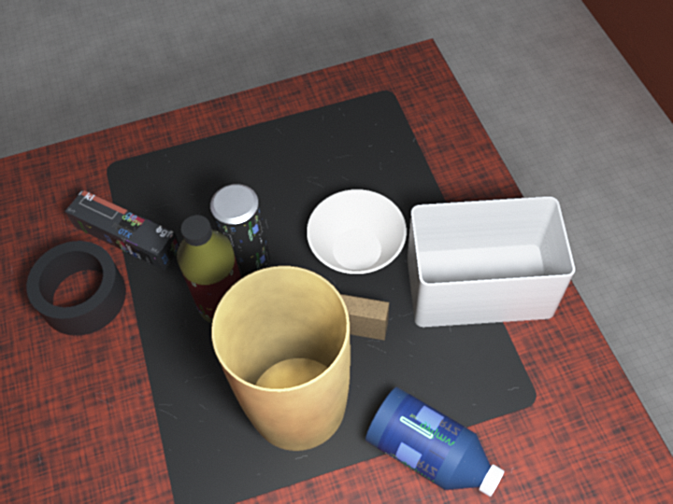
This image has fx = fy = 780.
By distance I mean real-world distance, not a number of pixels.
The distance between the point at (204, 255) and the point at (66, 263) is 23.8 centimetres.
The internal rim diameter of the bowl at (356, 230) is 11.4 centimetres.
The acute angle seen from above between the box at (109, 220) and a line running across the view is 28°.
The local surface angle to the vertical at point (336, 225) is 32°.
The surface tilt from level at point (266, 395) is 90°.
